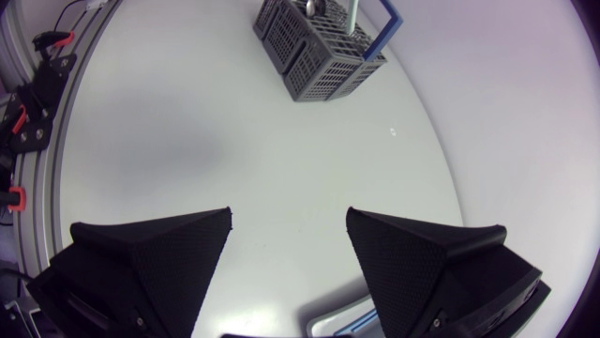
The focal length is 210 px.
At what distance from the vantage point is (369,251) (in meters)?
0.076

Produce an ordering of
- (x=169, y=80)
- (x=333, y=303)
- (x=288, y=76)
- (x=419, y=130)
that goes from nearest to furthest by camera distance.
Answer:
1. (x=333, y=303)
2. (x=169, y=80)
3. (x=288, y=76)
4. (x=419, y=130)

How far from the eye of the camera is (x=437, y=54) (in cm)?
52.4

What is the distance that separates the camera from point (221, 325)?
0.181 metres

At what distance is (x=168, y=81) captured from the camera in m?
0.265

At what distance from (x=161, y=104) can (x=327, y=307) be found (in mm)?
362

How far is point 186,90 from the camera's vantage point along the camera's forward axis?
273 mm

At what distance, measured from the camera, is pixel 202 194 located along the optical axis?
23.4cm

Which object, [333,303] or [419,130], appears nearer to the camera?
[333,303]

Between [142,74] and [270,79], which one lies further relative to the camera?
[270,79]

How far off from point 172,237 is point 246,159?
8.70 inches

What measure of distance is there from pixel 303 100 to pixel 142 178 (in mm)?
272

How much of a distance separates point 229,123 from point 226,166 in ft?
0.207

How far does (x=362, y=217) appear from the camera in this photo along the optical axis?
0.282 feet

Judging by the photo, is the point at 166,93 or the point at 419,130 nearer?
the point at 166,93

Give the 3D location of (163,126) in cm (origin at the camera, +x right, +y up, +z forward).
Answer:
(-16.7, 4.2, 24.1)

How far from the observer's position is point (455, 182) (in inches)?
20.89

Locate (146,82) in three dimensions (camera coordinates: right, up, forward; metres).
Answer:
(-0.215, 0.113, 0.249)

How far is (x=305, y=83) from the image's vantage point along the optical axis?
0.315 metres

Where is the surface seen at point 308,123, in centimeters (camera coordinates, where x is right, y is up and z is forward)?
(2.9, 5.7, 34.5)

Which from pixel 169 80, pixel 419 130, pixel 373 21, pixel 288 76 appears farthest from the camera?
pixel 373 21

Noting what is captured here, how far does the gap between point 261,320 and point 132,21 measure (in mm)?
553

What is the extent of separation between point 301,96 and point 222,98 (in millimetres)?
124
